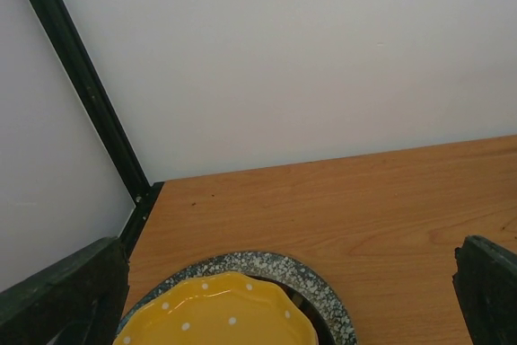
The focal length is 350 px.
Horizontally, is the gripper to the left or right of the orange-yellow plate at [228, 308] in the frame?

right

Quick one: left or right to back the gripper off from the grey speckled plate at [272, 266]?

right

